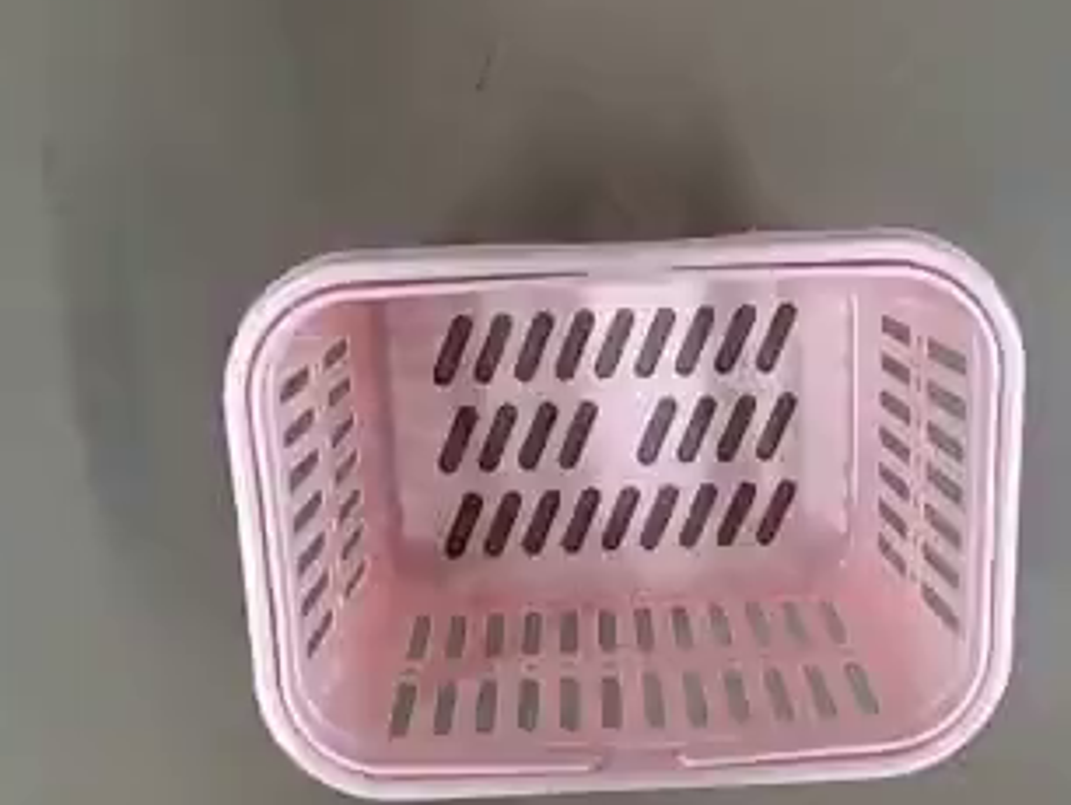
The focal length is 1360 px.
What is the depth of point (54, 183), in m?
0.589
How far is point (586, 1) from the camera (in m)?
0.572
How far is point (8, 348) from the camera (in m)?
0.607
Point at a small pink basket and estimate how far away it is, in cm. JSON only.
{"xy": [645, 516], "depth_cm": 63.2}
